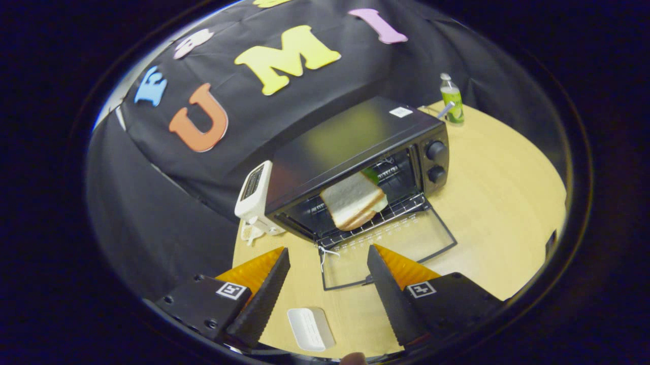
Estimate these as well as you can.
**the toaster oven @ (x=355, y=162) or the sandwich @ (x=354, y=201) nearer to camera
Reply in plain English.**
The toaster oven, by the look of it.

**Work out how much farther the white toaster @ (x=254, y=195) lies from the camera than point (x=414, y=119) does. Measure in centimeters. Roughly is fine. Reply in plain English.**
Something like 16 centimetres.

**what depth is point (x=416, y=278) at
Measure in centimeters. Roughly is fine. Reply in plain English.**
8 centimetres from the camera.

**Need depth of point (x=257, y=273) from the camera. Measure in centimeters. Roughly is fine. Reply in plain English.**
I'd estimate 9 centimetres.

**Could you estimate how far point (x=470, y=176) is from the camera, in centimeters? Roughly is fine. Reply in plain English.**
About 29 centimetres from the camera.

**Give the depth of point (x=247, y=135) relative to the camera. Measure in centimeters. Roughly is fine. Reply in plain English.**
That's 58 centimetres.

**How far into the scene is point (x=214, y=116), counting from the camera, in centimeters? Roughly is fine. Reply in plain English.**
51 centimetres.

